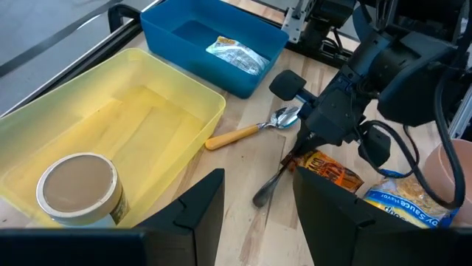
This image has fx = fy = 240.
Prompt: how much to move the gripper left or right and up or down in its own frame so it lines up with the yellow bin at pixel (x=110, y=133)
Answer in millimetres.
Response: The alignment correction needed for the yellow bin at pixel (x=110, y=133) in gripper coordinates is 203 millimetres left and 64 millimetres down.

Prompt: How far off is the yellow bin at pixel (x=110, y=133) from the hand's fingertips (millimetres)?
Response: Measured from the fingertips, the yellow bin at pixel (x=110, y=133) is 321 millimetres away.

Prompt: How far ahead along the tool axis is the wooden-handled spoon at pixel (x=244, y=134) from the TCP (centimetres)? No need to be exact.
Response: Moving straight along its axis, the tool tip reaches the level of the wooden-handled spoon at pixel (x=244, y=134) after 28 centimetres.

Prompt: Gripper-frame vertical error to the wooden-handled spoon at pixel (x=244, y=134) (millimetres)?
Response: The up/down offset of the wooden-handled spoon at pixel (x=244, y=134) from the tool axis, in the end effector's frame, is 80 millimetres down.

